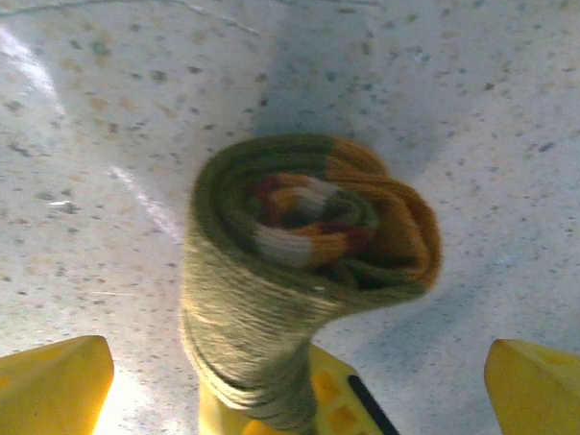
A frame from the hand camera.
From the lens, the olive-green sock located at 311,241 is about 8 centimeters away.
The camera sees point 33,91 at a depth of 9 centimeters.
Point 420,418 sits 31 centimeters from the camera.
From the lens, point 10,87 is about 9 centimeters away.
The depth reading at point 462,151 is 13 centimeters.
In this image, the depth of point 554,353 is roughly 8 centimeters.
